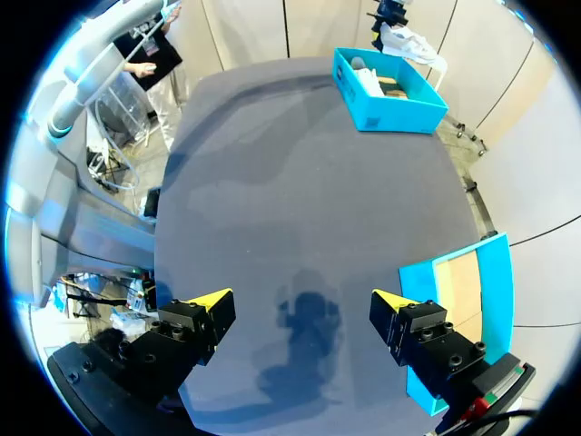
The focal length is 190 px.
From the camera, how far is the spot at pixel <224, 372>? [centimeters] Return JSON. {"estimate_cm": 33.7}
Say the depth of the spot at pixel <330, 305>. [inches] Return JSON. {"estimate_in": 15.3}
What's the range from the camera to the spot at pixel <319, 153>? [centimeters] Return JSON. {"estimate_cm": 49.7}
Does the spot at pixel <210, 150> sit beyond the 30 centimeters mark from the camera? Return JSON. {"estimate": true}
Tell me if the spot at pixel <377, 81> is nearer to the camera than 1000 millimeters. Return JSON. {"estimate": true}
